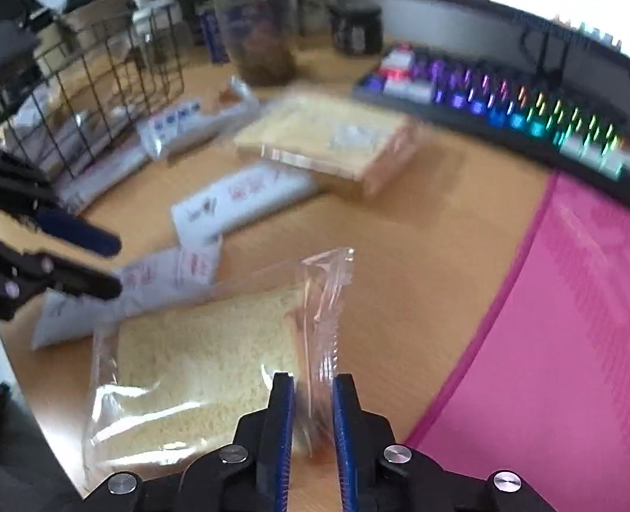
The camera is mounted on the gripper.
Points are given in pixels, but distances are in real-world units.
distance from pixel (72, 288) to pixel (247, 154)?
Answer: 15.8 cm
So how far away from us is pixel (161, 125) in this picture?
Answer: 29.4 cm
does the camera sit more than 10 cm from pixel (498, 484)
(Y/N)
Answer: N
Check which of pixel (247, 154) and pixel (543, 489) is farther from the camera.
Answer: pixel (247, 154)
